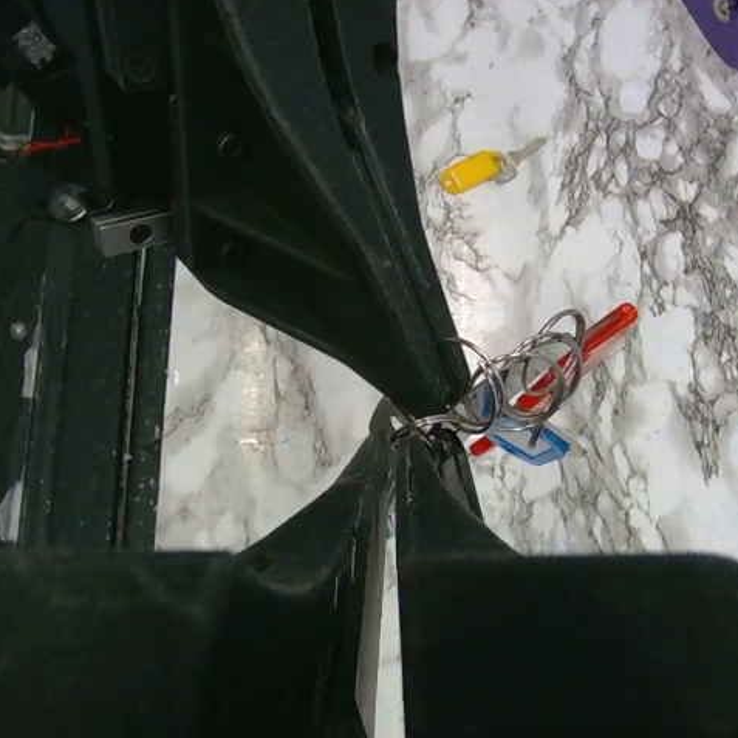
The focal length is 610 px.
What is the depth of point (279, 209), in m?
0.148
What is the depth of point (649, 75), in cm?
48.1
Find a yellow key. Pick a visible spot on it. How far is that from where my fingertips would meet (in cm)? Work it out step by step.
Where the fingertips would meet: pixel (393, 450), depth: about 14.9 cm
Yellow key: pixel (478, 169), depth: about 45.7 cm
Forward = object depth - fingertip depth = 45.7 - 14.9 = 30.8 cm
Right of the fingertips: about 5.1 cm
Down from the fingertips: about -17.1 cm
Straight-line distance = sqrt(forward^2 + right^2 + down^2) = sqrt(30.8^2 + 5.1^2 + (-17.1)^2) = 35.6 cm
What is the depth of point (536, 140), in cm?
46.8
